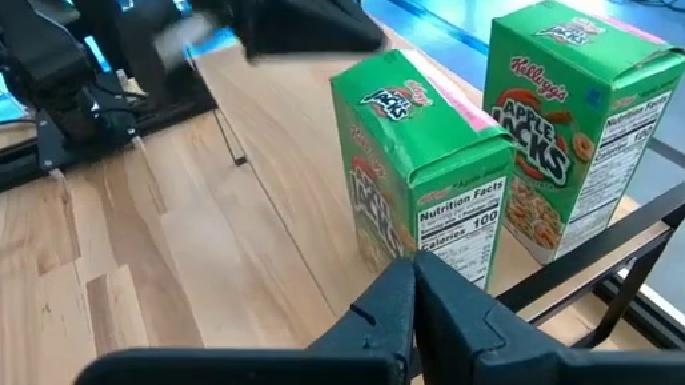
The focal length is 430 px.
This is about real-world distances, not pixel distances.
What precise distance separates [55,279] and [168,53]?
1.257 feet

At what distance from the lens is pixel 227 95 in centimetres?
41.0

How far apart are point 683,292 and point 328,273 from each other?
1.46 meters

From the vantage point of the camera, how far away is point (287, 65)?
43.2 cm

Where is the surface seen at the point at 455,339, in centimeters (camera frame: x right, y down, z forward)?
(1.8, 2.3, 6.6)

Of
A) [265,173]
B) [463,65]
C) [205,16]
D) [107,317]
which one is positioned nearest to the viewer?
[205,16]

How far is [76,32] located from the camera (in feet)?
2.85

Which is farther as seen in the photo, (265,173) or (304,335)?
(304,335)

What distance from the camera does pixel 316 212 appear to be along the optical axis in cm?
29.2

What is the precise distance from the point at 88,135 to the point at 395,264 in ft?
2.06

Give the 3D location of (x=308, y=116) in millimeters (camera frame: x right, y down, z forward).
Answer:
(-28, -64, 369)

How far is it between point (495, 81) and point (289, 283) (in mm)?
294

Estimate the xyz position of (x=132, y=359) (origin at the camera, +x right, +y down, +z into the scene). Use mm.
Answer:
(-17, 14, 36)

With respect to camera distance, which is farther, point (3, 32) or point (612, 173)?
point (3, 32)

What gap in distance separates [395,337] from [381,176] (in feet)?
0.33

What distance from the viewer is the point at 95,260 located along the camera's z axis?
19.33 inches

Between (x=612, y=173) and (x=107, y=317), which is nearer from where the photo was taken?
(x=612, y=173)

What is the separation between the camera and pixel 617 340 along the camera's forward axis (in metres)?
0.34

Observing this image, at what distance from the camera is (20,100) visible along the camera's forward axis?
1.786 feet

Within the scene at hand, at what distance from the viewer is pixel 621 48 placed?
0.16 metres

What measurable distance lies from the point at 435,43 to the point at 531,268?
8.319 feet

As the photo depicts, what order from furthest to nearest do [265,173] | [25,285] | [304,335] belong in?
1. [25,285]
2. [304,335]
3. [265,173]

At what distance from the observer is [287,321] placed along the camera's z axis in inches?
15.94
